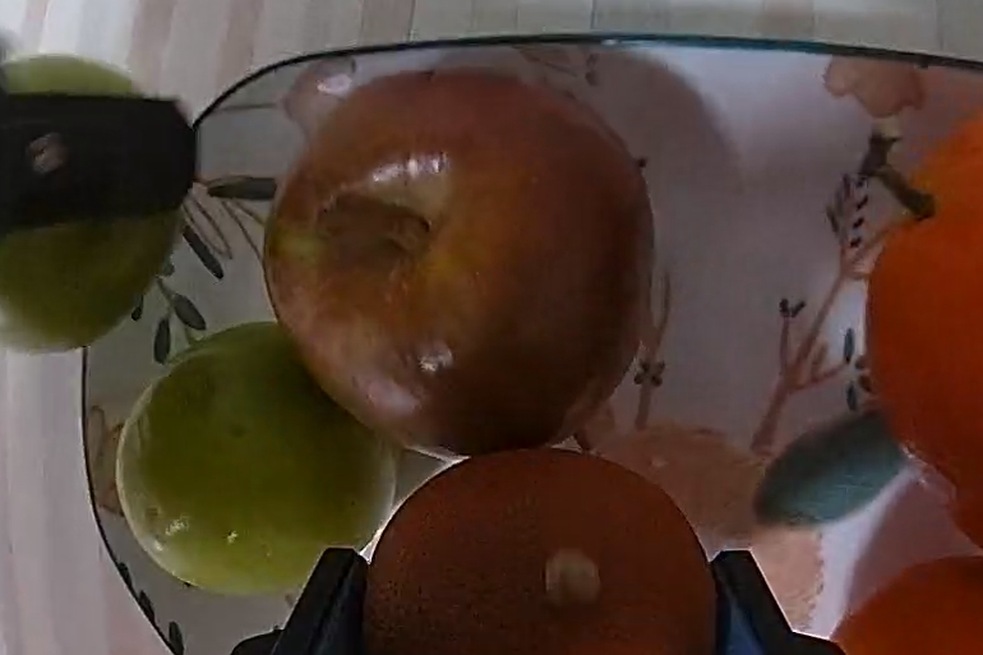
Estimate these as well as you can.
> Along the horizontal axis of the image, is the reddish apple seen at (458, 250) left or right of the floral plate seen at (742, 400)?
left
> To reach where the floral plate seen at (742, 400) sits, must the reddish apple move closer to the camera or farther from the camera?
farther
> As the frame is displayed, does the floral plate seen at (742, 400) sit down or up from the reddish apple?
down
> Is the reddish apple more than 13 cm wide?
No
